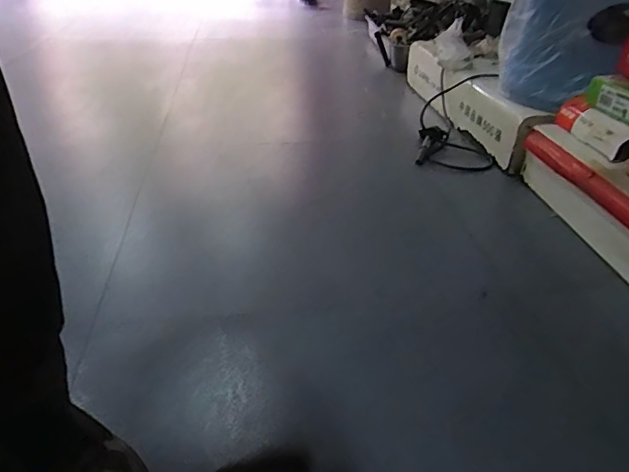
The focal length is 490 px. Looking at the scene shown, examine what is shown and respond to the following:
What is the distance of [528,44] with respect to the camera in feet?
3.515

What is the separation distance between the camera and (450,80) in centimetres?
135.2

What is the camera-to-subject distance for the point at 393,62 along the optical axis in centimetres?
180.3

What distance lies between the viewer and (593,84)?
3.271ft

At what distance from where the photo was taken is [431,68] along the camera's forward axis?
1490 mm

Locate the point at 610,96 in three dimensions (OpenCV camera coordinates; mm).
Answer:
(590, -278, 947)

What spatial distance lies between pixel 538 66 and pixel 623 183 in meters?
0.365

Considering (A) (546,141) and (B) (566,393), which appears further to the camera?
(A) (546,141)

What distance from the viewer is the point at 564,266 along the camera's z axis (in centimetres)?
90.7

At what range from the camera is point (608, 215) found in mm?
805

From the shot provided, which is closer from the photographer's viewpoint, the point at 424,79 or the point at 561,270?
the point at 561,270

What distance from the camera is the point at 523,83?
1.134 m

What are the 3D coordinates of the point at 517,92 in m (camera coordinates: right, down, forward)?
(0.478, -0.335, 1.125)

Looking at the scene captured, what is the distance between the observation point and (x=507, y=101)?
113.8cm

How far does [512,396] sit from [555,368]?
0.212ft

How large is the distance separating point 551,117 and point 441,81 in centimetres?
43.0

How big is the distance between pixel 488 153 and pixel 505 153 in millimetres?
63

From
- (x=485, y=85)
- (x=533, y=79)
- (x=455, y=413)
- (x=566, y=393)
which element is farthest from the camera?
(x=485, y=85)

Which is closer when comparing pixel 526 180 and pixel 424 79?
pixel 526 180

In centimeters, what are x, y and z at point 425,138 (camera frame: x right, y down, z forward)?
(27.5, -24.0, 118.6)

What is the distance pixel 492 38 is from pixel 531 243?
720 millimetres

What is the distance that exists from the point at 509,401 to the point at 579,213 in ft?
1.571

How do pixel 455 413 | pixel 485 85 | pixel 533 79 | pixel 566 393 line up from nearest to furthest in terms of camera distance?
pixel 566 393 < pixel 455 413 < pixel 533 79 < pixel 485 85
